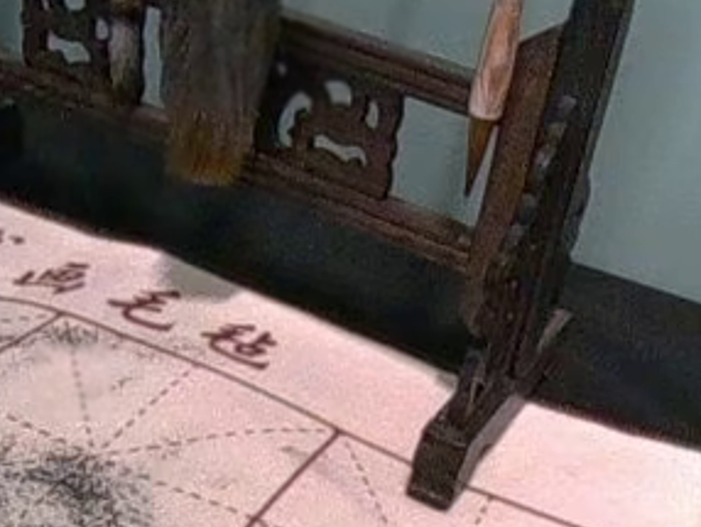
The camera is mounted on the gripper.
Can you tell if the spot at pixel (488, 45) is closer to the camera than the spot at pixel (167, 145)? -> Yep
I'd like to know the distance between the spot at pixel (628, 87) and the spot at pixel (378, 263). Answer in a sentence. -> As the crow flies, the spot at pixel (628, 87) to the spot at pixel (378, 263) is 12.1 cm.
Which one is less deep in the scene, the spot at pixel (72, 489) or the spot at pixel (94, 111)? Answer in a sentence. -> Of the spot at pixel (72, 489) and the spot at pixel (94, 111), the lower depth value goes to the spot at pixel (72, 489).
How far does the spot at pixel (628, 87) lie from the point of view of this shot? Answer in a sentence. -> From the lens, the spot at pixel (628, 87) is about 38.1 cm away.
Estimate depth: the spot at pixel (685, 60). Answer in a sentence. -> In camera coordinates, the spot at pixel (685, 60) has a depth of 36.8 cm.
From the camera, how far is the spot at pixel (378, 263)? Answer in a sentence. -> In this image, the depth of the spot at pixel (378, 263) is roughly 38.1 cm.
